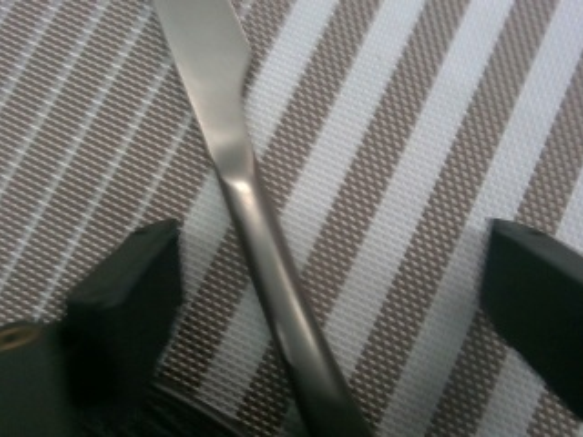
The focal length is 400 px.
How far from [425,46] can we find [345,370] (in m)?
0.089

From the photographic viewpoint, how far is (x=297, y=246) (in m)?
0.103

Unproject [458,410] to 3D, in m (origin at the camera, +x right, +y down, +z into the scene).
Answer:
(0.042, 0.048, 0.098)

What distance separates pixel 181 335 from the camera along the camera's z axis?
0.101 metres

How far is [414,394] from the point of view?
0.099 meters

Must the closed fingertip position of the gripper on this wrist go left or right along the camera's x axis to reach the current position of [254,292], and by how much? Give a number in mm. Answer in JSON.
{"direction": "left", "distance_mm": 19}

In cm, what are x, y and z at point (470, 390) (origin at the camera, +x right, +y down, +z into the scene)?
(4.5, 4.3, 9.9)

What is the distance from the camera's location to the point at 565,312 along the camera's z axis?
6.5 cm

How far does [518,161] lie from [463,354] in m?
0.053

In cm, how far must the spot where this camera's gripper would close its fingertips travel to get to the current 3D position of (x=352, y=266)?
1.3

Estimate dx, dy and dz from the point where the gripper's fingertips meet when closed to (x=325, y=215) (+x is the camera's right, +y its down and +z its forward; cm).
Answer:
(-0.1, -0.7, -0.9)

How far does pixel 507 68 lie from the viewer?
10.7 cm

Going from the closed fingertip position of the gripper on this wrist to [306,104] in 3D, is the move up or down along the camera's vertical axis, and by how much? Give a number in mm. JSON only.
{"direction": "up", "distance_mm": 37}

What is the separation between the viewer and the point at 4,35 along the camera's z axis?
0.109 m

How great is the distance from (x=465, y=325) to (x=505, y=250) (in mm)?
30

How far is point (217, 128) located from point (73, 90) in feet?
0.135

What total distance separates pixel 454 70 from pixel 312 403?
0.094m

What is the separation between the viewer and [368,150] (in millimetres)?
105

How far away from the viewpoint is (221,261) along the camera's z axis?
103 millimetres

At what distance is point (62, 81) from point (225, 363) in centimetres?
8.7

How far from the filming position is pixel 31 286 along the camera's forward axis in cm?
10.2

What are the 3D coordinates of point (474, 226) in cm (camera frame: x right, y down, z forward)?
(4.8, 0.2, 10.3)
